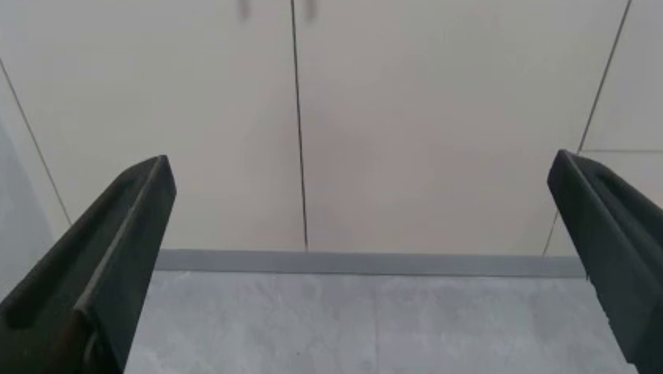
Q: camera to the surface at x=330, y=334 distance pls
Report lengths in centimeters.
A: 91.5 cm
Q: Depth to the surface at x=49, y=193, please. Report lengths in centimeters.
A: 83.9 cm
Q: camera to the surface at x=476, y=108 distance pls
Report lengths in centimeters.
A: 71.5 cm
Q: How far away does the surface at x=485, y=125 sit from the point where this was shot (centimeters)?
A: 73.1 cm
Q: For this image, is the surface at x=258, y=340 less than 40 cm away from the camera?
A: no
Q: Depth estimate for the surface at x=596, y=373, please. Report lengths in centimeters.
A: 84.8 cm
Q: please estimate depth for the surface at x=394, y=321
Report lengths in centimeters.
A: 93.4 cm
